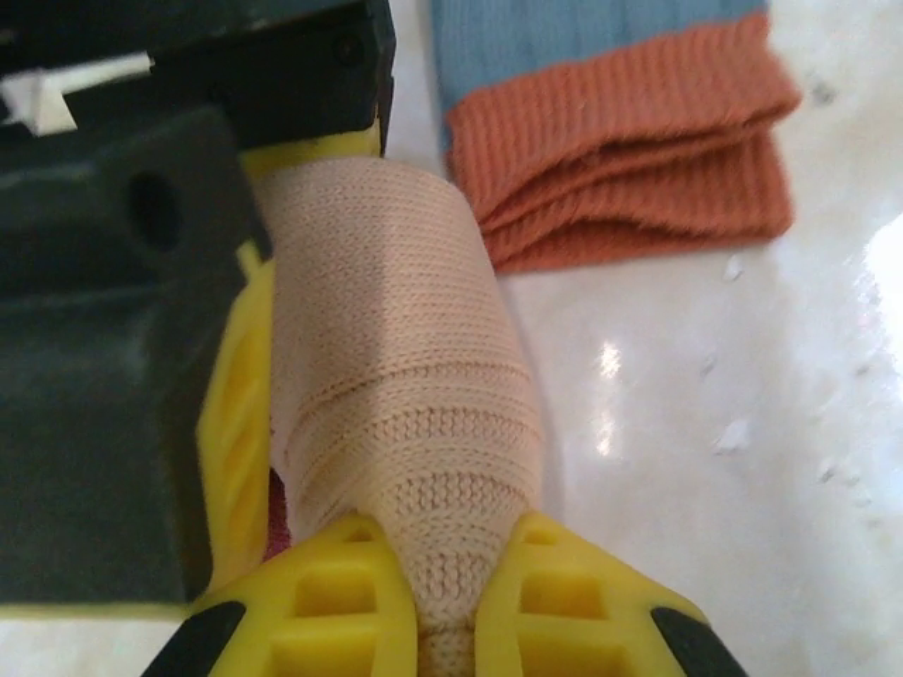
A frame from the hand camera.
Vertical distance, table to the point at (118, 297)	4 inches
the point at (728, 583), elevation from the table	0 inches
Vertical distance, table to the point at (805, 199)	0 inches
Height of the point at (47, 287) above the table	4 inches
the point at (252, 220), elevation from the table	3 inches
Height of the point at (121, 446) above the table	4 inches
